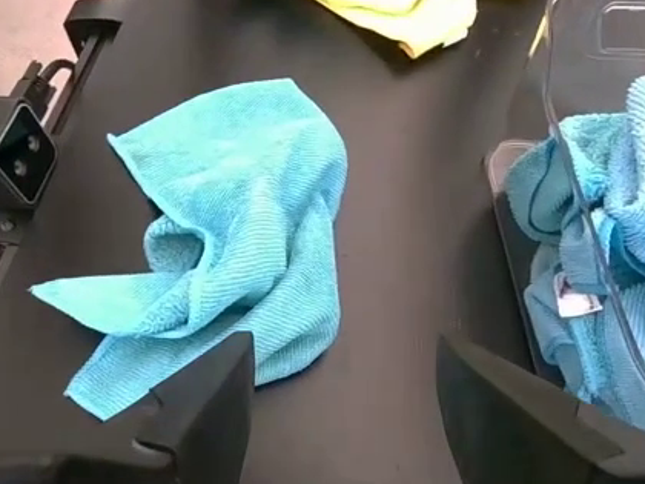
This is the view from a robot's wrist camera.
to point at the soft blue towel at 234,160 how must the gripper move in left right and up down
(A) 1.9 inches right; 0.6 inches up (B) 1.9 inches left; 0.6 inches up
(B)
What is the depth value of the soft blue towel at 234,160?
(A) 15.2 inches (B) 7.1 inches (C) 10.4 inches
(C)
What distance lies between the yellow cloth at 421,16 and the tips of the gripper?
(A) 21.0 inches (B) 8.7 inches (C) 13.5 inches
(C)
